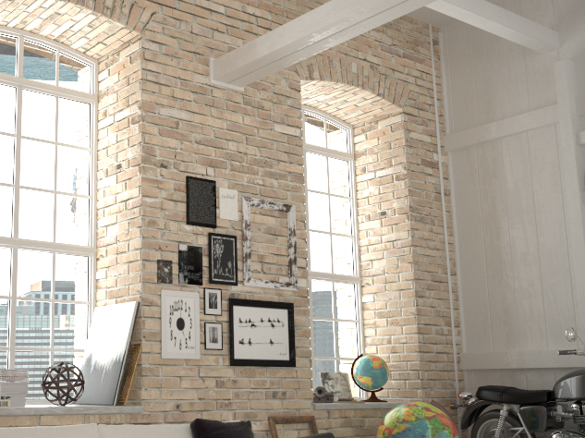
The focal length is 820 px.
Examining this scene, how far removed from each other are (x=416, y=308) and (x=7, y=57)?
4476 mm

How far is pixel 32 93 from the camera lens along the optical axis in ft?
21.1

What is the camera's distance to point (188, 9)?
22.4ft

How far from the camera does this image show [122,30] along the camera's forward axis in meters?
6.40

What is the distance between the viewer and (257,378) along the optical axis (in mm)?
6696

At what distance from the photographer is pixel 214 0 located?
278 inches

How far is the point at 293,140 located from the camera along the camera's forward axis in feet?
24.4

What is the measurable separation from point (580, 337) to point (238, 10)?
417 cm

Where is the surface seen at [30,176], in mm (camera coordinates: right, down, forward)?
(-2057, -336, 6276)

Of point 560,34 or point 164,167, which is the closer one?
point 164,167

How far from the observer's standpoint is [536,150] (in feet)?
27.5

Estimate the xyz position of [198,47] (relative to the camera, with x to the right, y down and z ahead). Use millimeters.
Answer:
(-779, -1424, 6833)

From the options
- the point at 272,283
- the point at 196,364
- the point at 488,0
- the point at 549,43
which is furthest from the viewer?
the point at 488,0

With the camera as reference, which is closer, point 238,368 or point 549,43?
point 238,368

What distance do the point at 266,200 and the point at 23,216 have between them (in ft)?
6.80

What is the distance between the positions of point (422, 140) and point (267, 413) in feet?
11.4

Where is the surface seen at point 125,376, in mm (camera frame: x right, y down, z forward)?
(-1206, 1150, 5885)

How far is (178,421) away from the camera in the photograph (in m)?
6.07

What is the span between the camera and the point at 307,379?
7086 mm

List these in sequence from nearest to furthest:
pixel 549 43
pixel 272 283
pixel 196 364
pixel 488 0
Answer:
pixel 196 364 → pixel 272 283 → pixel 549 43 → pixel 488 0

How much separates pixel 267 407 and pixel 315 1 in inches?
150

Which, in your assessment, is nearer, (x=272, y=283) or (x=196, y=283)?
(x=196, y=283)

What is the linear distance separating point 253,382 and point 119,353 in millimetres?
1254
